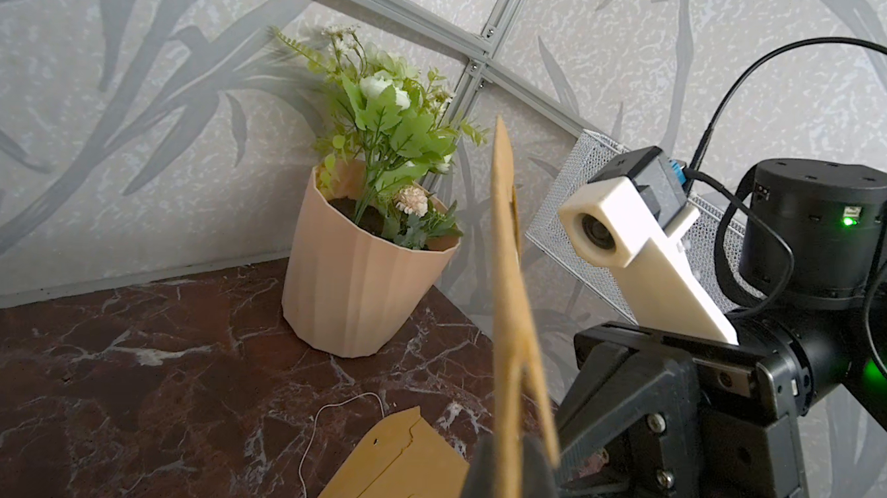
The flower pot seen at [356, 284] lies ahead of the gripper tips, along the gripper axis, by 35.3 cm.
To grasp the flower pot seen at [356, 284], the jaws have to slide left.
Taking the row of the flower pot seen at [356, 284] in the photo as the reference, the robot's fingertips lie below it.
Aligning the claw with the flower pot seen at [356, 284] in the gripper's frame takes 17.5 cm left and 21.5 cm down.
